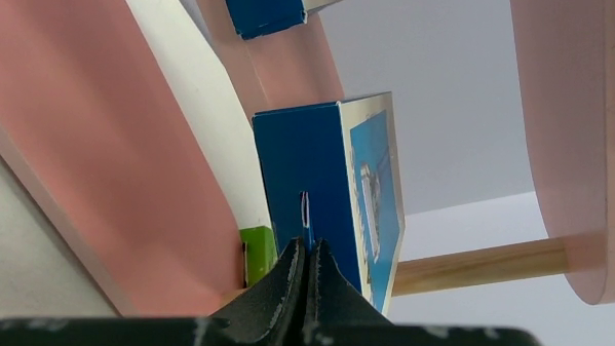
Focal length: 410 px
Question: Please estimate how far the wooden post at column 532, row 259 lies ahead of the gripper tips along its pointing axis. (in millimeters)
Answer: The wooden post at column 532, row 259: 87 millimeters.

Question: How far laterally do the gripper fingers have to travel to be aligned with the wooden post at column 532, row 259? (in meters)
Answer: Close to 0.168 meters to the right.

